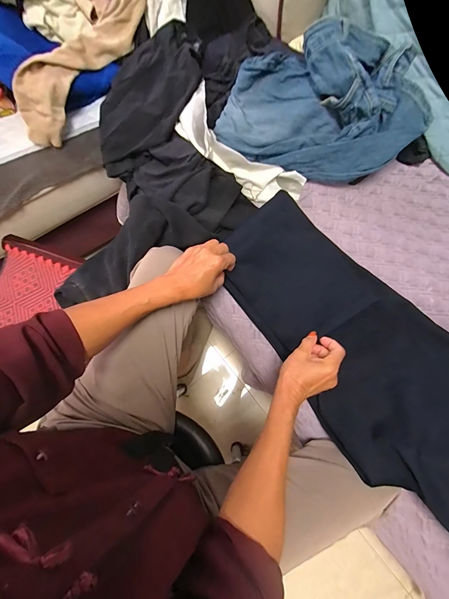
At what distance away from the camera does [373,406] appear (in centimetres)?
48.9

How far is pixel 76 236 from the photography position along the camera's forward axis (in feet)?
2.65

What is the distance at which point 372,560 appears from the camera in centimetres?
77.3

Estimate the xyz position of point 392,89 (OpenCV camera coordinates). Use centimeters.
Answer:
(28.4, -35.5, 47.1)

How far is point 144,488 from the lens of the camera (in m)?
0.31

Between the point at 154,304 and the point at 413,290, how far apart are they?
0.48 meters

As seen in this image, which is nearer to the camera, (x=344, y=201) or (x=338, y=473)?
(x=338, y=473)

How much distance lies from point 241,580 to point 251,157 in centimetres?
61.6

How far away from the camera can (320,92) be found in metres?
0.49

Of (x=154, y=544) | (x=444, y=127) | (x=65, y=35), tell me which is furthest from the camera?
(x=65, y=35)

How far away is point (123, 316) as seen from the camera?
408mm

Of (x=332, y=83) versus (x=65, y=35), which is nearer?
(x=332, y=83)

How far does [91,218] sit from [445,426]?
0.92 m

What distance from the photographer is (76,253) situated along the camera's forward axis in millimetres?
846

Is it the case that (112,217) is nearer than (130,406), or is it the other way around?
(130,406)

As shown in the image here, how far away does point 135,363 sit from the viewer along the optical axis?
480 mm

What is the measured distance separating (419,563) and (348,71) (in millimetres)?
862

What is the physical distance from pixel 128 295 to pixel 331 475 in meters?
0.44

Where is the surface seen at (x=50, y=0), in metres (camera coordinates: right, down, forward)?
(-0.371, -0.637, 0.595)

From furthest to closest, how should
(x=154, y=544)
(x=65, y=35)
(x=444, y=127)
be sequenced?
(x=65, y=35) → (x=444, y=127) → (x=154, y=544)

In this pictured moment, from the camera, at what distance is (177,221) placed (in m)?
0.54

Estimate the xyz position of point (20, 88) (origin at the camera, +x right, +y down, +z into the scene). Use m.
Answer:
(-0.395, -0.410, 0.541)

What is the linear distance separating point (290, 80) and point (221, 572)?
0.72m
